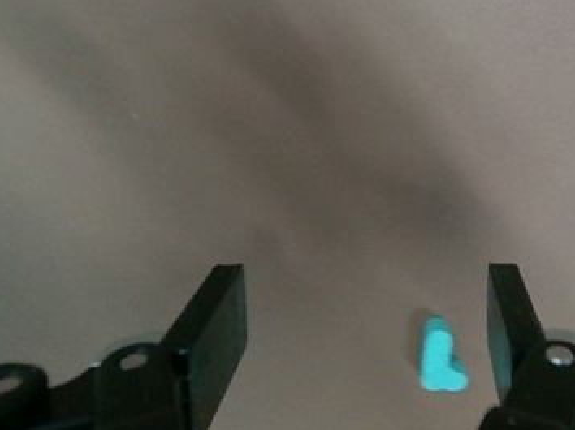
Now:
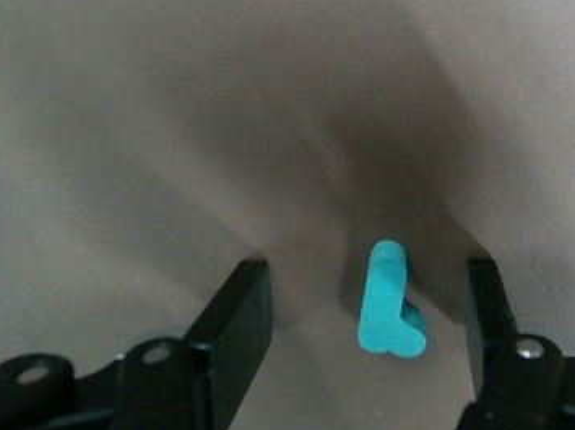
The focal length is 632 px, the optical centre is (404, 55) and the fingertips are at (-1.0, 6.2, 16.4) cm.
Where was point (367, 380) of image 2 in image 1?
[428, 408]
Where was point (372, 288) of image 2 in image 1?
[427, 350]
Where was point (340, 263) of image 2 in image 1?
[403, 335]
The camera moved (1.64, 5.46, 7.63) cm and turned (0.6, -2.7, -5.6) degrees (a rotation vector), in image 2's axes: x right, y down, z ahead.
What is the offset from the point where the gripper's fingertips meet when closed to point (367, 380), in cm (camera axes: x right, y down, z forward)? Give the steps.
In image 1: (428, 408)
Lens distortion: small
Without the rotation = (428, 408) rotated by (-0.6, 2.7, 5.6) degrees = (423, 419)
Shift in x = 423 − 367 = 56 px
Pixels from centre = 423 − 404 = 19 px
Depth = (focal length × move right − pixels from centre × move ahead) ÷ shift = (632 × 1.64 − 19 × 7.63) ÷ 56 = (1036.48 − 144.97) ÷ 56 = 891.51 ÷ 56 = 15.9 cm
Right of the camera = (x − centre x) × depth ÷ focal length = (367 − 404) × 15.9 ÷ 632 = -0.9 cm
Down from the camera = (y − centre y) × depth ÷ focal length = (380 − 55) × 15.9 ÷ 632 = 8.2 cm
From the fingertips = (right, down, depth) − fingertips = (-0.9, 8.2, 15.9) − (-1.0, 6.2, 16.4) = (0.1, 2.0, -0.5) cm
Between the fingers? no
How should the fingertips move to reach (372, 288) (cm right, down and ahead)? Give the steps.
In image 1: (427, 350)
Lens distortion: small
Without the rotation = (427, 350) rotated by (-0.6, 2.7, 5.6) degrees = (428, 361)
Shift in y = 361 − 288 = 73 px
Pixels from centre = 361 − 55 = 306 px
Depth = (focal length × move down − pixels from centre × move ahead) ÷ shift = (632 × 5.46 − 306 × 7.63) ÷ 73 = (3450.72 − 2334.78) ÷ 73 = 1115.94 ÷ 73 = 15.3 cm
Right of the camera = (x − centre x) × depth ÷ focal length = (372 − 404) × 15.3 ÷ 632 = -0.8 cm
Down from the camera = (y − centre y) × depth ÷ focal length = (288 − 55) × 15.3 ÷ 632 = 5.6 cm
From the fingertips = (right, down, depth) − fingertips = (-0.8, 5.6, 15.3) − (-1.0, 6.2, 16.4) = (0.2, -0.6, -1.1) cm
Between the fingers? yes
